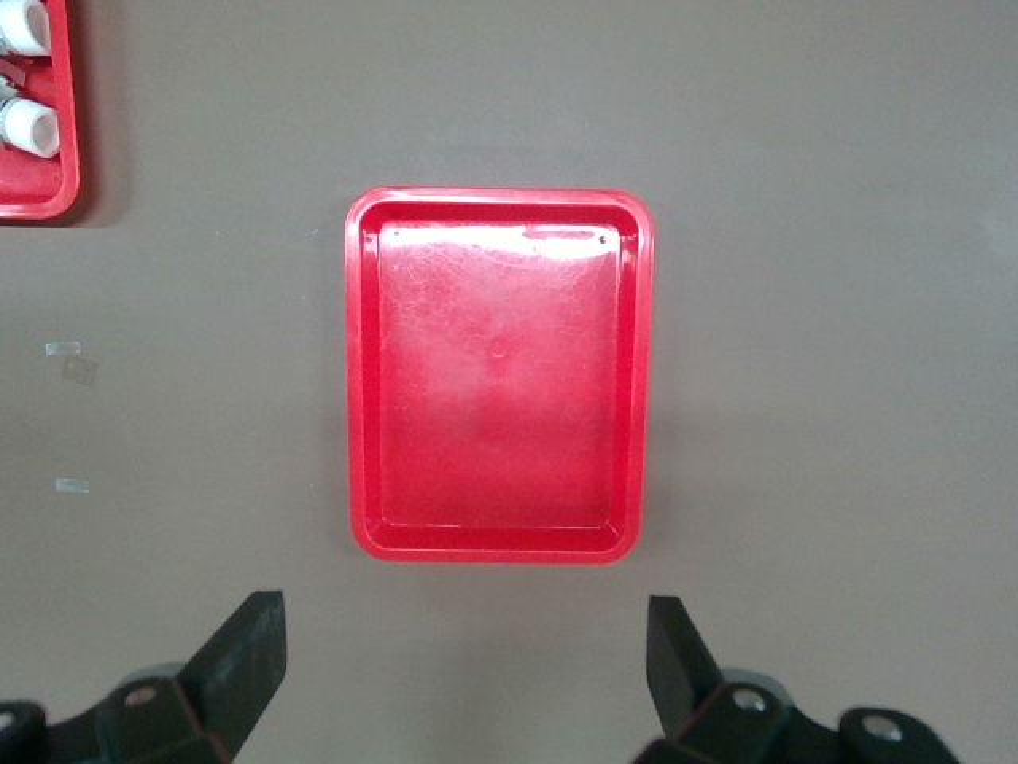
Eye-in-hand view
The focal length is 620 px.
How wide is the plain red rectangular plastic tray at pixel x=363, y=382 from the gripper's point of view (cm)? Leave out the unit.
26.6
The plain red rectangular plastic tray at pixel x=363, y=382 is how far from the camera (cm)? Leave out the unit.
54.4
